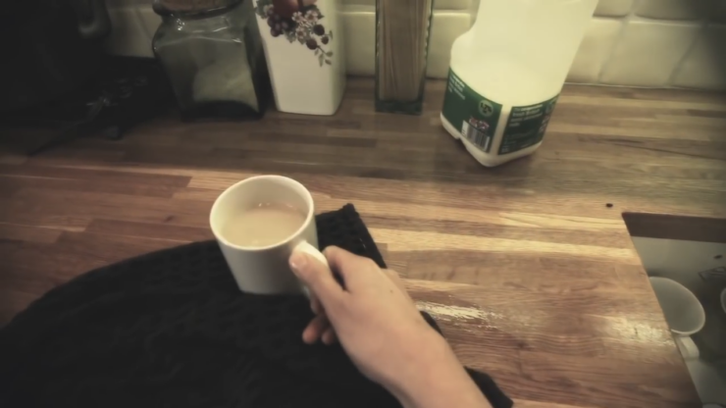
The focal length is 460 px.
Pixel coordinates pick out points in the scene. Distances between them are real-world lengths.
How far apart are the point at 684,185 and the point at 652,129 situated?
12 cm

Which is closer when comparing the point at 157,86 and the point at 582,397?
the point at 582,397

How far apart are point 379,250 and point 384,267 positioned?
3 centimetres

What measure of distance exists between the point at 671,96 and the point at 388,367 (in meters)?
0.70

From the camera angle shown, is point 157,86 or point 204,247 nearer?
point 204,247

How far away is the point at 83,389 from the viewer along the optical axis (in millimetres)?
438

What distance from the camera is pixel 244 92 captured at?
0.73 m

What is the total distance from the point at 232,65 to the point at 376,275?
465 millimetres

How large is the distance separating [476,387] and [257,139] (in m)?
0.50

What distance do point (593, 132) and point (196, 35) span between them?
61 cm

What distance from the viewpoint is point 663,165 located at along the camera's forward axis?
649 millimetres

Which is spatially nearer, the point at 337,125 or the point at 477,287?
the point at 477,287

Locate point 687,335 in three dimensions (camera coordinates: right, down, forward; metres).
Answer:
(0.54, 0.22, 0.76)

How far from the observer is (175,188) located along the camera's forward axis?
64 cm

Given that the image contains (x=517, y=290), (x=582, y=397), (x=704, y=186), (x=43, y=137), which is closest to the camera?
(x=582, y=397)

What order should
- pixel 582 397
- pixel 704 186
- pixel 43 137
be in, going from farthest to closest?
pixel 43 137 → pixel 704 186 → pixel 582 397

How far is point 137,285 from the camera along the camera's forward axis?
1.70 ft

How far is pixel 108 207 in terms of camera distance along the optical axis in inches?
24.4

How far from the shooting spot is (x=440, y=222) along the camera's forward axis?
0.58 meters

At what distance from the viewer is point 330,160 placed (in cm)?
67

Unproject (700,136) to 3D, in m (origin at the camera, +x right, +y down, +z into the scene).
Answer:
(0.50, -0.10, 0.69)

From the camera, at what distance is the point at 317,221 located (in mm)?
569

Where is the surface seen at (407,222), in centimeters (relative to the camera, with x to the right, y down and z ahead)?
(6, 2, 58)
